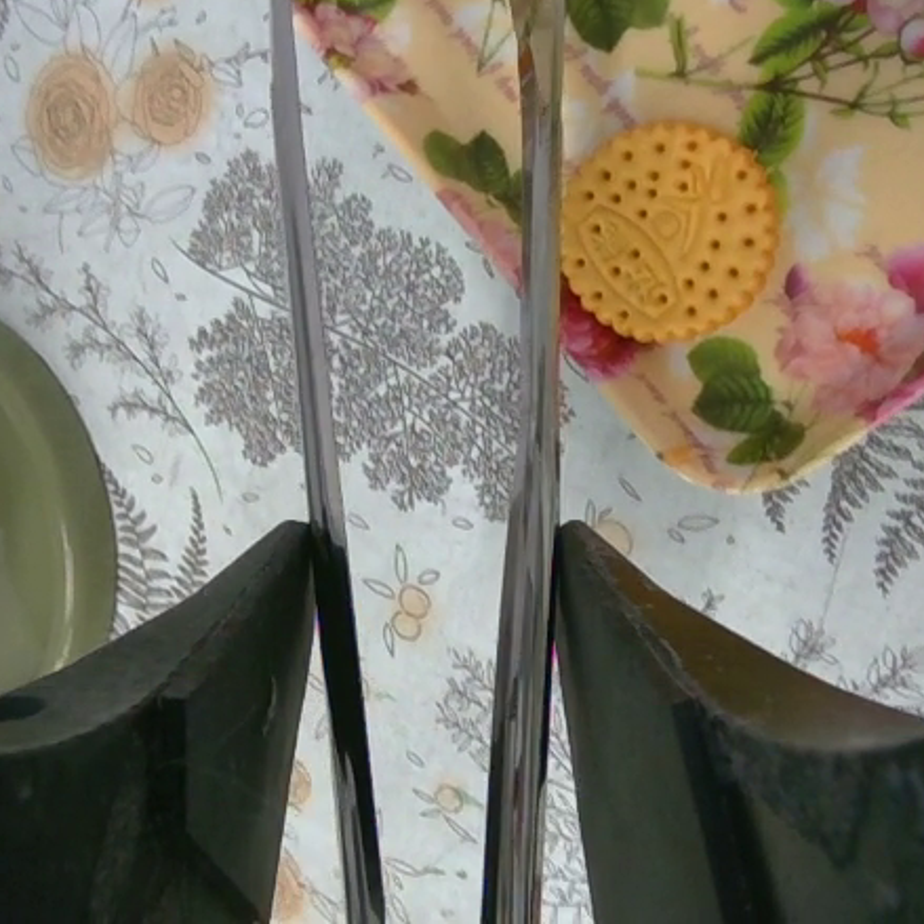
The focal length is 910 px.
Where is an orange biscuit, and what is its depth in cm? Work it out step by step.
Location: (668, 213)
Opposite edges: (670, 123), (670, 339)
Size in pixels = 339 − 123 = 216 px
Real size ≈ 4.6 cm
Depth = focal length × real size / size in pixels = 910 × 4.6 / 216 = 19.4 cm
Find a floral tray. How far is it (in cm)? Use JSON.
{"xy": [859, 38], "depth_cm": 18.5}
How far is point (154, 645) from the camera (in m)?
0.09
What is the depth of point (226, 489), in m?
0.28
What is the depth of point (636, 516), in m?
0.22
